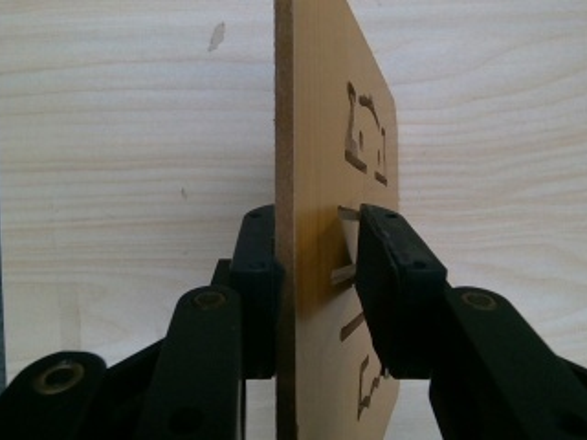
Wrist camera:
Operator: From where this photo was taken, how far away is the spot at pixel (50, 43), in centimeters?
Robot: around 19.5 cm
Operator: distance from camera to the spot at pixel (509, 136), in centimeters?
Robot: around 20.6 cm
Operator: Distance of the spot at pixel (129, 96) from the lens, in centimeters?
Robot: around 19.6 cm
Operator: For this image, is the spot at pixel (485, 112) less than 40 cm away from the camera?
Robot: yep
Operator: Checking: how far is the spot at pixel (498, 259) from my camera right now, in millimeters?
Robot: around 204 mm
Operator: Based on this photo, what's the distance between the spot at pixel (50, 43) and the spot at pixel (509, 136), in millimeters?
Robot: around 237 mm
